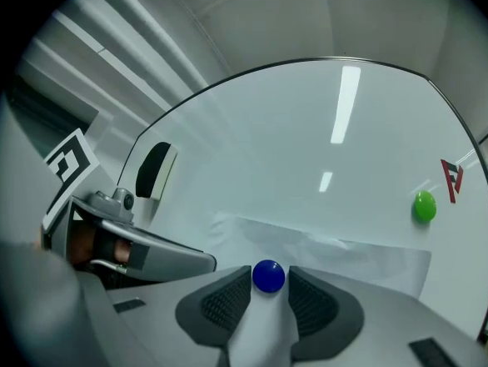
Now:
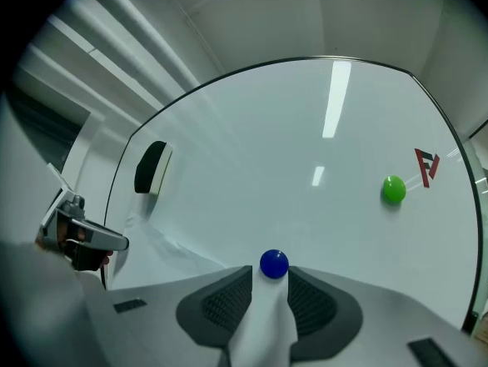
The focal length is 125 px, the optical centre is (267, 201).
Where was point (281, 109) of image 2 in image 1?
[288, 112]
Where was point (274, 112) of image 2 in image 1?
[281, 115]
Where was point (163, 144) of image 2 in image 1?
[167, 146]
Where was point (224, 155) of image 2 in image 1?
[229, 159]
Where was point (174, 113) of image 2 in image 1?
[181, 113]
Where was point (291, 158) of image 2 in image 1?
[298, 163]
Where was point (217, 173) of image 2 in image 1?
[221, 177]
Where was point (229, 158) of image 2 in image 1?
[234, 162]
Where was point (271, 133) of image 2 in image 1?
[278, 137]
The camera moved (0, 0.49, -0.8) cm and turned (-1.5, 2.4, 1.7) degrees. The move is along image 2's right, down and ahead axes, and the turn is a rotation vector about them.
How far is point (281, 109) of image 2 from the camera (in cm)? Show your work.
In image 1: (288, 112)
Lens distortion: too large to triangulate
Depth by eye ~ 17.2 cm
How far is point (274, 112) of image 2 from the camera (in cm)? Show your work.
In image 1: (281, 115)
Lens distortion: too large to triangulate
Depth by eye ~ 17.4 cm
